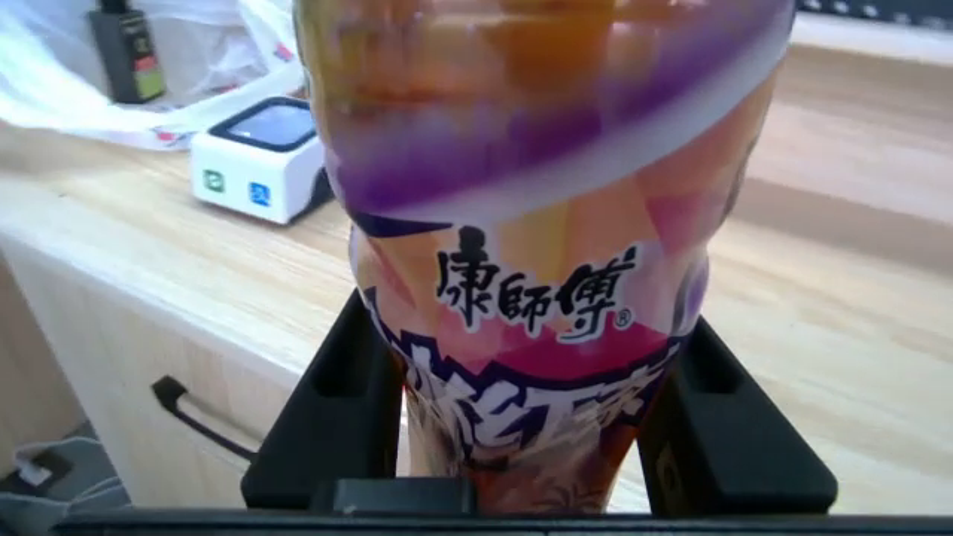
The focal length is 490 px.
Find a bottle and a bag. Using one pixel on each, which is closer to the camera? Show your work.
Bottle: at (121, 29), depth ≈ 53.6 cm
Bag: at (224, 39), depth ≈ 64.3 cm
Compare the depths: 53.6 < 64.3
Closer: bottle
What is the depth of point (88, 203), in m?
0.382
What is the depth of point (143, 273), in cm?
31.5
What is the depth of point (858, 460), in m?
0.245
